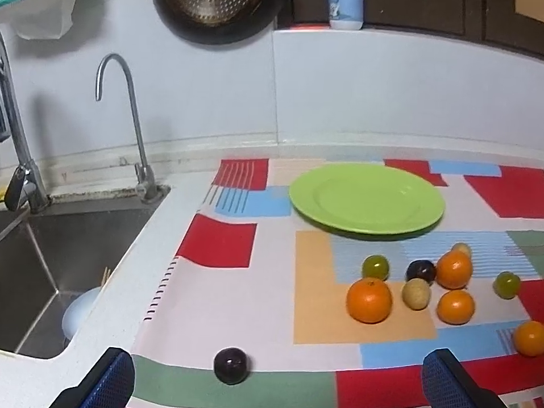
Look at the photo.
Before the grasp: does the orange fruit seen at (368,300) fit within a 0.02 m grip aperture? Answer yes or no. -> No
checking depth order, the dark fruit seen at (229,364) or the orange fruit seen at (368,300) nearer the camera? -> The dark fruit
